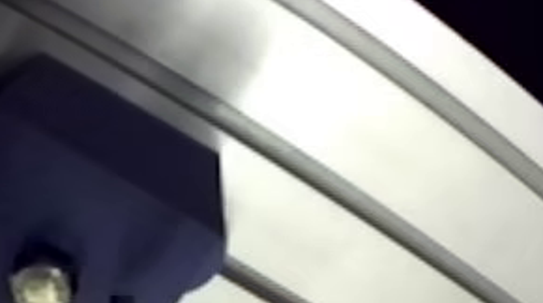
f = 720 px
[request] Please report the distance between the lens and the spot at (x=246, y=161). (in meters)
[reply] 0.265 meters
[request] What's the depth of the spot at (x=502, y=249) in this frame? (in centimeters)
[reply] 28.5 centimeters
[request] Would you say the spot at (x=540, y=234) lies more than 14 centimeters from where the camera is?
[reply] Yes
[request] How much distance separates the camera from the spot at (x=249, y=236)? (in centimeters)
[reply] 27.5 centimeters
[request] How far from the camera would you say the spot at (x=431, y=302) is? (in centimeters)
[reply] 29.1 centimeters
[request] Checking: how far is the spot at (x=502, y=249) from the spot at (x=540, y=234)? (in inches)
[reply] 0.7 inches
